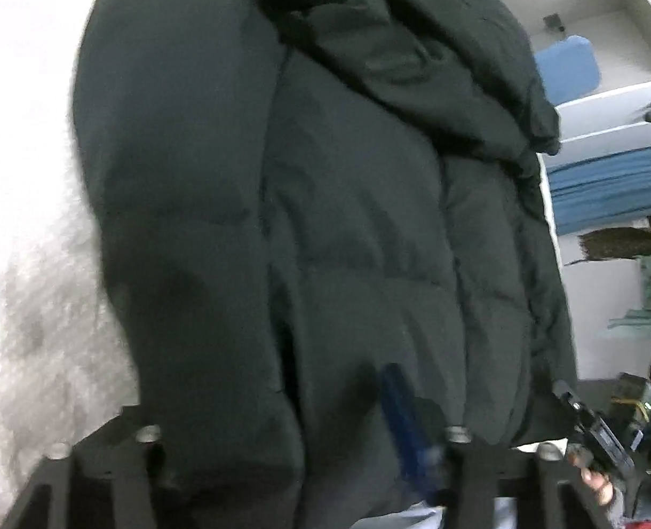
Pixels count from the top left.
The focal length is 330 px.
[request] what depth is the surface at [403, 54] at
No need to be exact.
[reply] The depth is 19 centimetres.
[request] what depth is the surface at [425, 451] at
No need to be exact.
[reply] The depth is 7 centimetres.
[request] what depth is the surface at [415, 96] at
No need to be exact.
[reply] The depth is 21 centimetres.
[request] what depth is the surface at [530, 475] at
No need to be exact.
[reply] The depth is 6 centimetres.
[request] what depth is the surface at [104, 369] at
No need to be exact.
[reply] The depth is 13 centimetres.
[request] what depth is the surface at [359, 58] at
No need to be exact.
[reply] The depth is 19 centimetres.
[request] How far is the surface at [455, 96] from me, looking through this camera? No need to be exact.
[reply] 22 centimetres.
